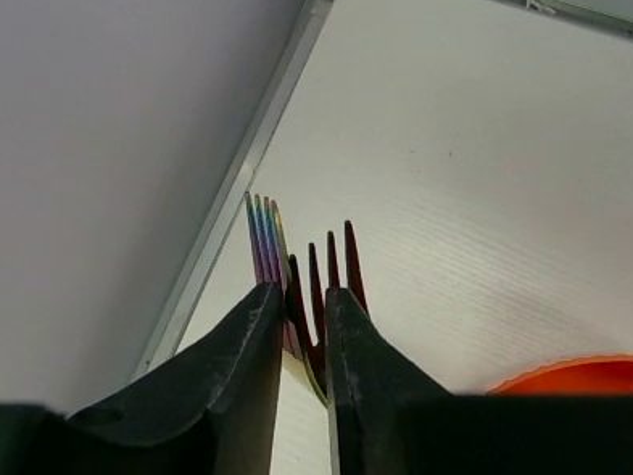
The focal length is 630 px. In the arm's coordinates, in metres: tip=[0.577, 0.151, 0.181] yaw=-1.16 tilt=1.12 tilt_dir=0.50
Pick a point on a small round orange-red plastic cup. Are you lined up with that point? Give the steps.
Small round orange-red plastic cup: pixel (620, 374)
Where the gripper would land if lowered straight down: (376, 337)
Gap right in the image ≈ 0.086 m
Gap up in the image ≈ -0.017 m
Image right, in the arm's axes = (cos(yaw), sin(yaw)) = (cos(-1.16), sin(-1.16)) = (0.399, -0.917)
Image up, in the arm's axes = (-sin(yaw), cos(yaw)) = (0.917, 0.399)
Move = gap right × image right + gap up × image up = 0.086 × (0.399, -0.917) + (-0.017) × (0.917, 0.399) = (0.019, -0.086) m
New position = tip + move = (0.577, 0.151) + (0.019, -0.086) = (0.596, 0.065) m
Distance to move = √(0.019² + (-0.086)²) = 0.088 m
Lined up (within 0.02 m)? 0.088 ≥ 0.02, so no
